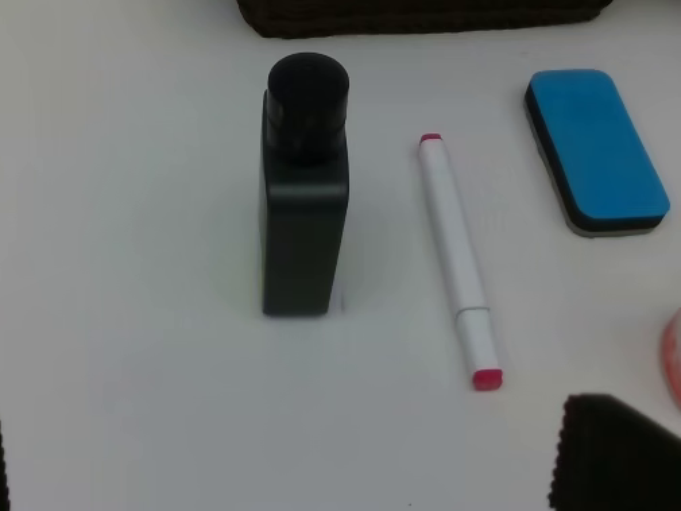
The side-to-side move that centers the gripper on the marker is 10.1 centimeters right.
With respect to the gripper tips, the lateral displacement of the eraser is 18.8 centimeters right.
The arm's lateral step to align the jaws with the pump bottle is 1.7 centimeters right.
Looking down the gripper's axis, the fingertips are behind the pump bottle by 20.7 centimeters.
